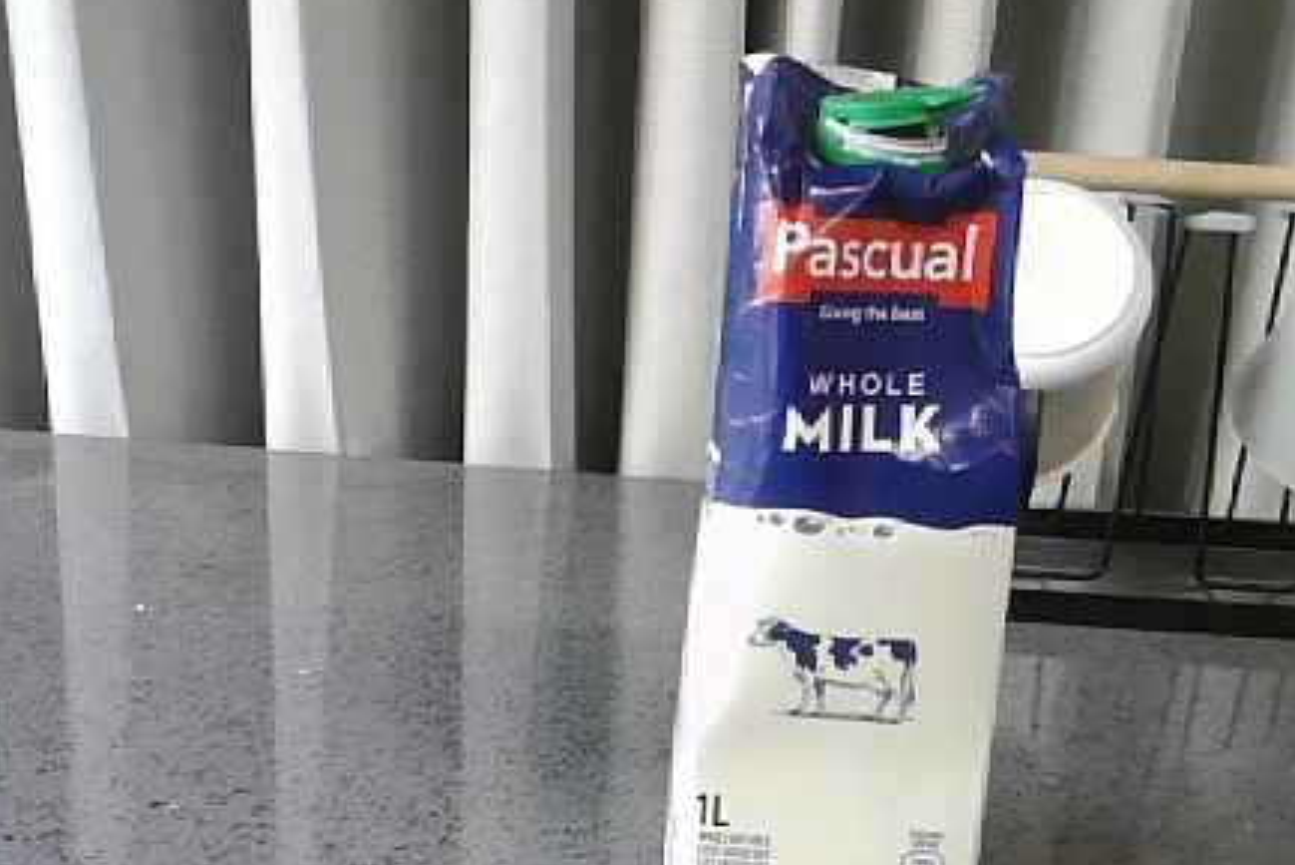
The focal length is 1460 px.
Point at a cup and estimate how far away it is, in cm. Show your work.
Pixel: (1084, 273)
Endpoints: (1084, 193), (1084, 456)
Size in the image = 456 - 193 = 263 px
True size ~ 9.9 cm
Depth = focal length * true size / size in the image = 1460 * 9.9 / 263 = 55.0 cm
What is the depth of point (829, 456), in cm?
31.6
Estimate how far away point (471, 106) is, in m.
0.729
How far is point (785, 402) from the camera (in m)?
0.312
